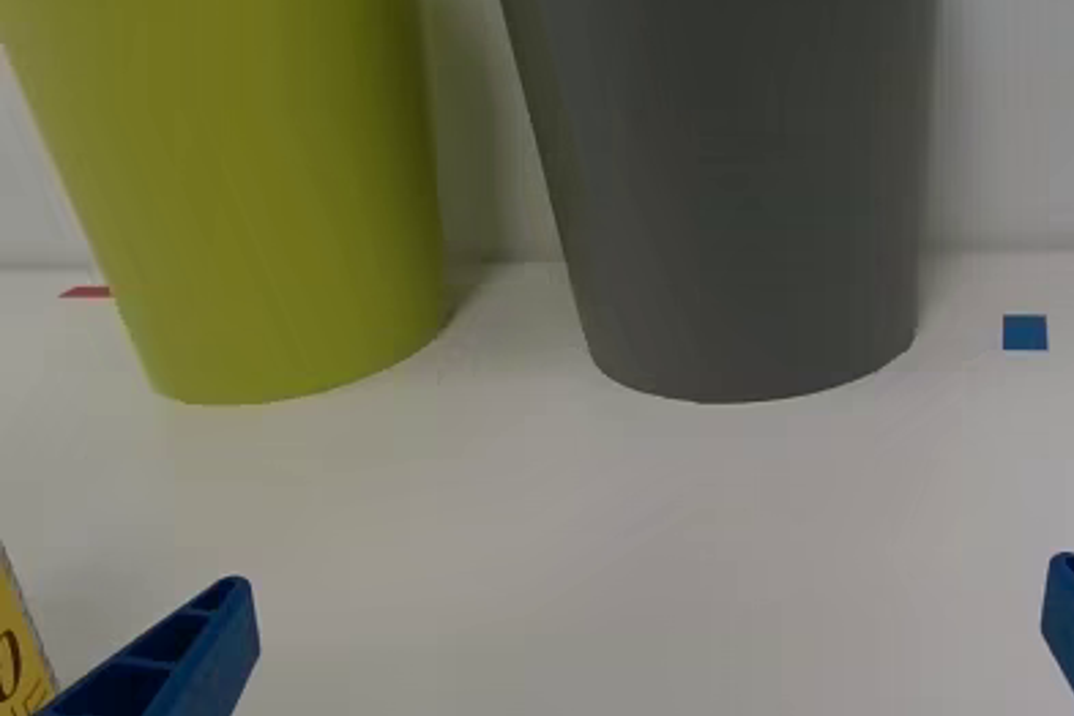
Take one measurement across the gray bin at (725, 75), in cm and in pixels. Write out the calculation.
Actual size: about 15.8 cm
Edge pixels: (537, 131), (929, 73)
Size in pixels = sqrt((929 - 537)^2 + (131 - 73)^2) = 396 px
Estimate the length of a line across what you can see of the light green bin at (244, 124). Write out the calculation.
Actual size: about 16.0 cm
Edge pixels: (57, 157), (424, 121)
Size in pixels = sqrt((424 - 57)^2 + (157 - 121)^2) = 369 px
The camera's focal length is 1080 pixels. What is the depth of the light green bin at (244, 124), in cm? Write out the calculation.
Depth = focal length * actual size / size in pixels = 1080 * 16.0 / 369 = 46.8 cm
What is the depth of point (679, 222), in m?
0.413
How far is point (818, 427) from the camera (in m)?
0.416
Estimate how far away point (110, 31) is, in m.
0.425
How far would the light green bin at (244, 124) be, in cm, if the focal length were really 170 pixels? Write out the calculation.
Depth = focal length * actual size / size in pixels = 170 * 16.0 / 369 = 7.4 cm
